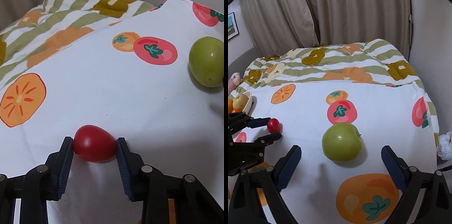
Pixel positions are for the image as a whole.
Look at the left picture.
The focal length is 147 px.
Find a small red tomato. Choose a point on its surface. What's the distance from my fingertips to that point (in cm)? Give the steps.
Where the fingertips would meet: at (94, 142), depth ~ 13.1 cm
Small red tomato: at (94, 145), depth ~ 10.7 cm
Forward = object depth - fingertip depth = 10.7 - 13.1 = -2.4 cm
Right of the fingertips ~ 0.0 cm
Down from the fingertips ~ -0.4 cm
Total distance = sqrt(forward**2 + right**2 + down**2) = sqrt((-2.4)**2 + 0.0**2 + (-0.4)**2) = 2.4 cm
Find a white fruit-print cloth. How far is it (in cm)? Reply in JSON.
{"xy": [96, 91], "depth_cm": 16.0}
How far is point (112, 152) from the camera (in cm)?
11.2
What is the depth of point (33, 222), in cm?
3.9
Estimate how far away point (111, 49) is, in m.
0.191
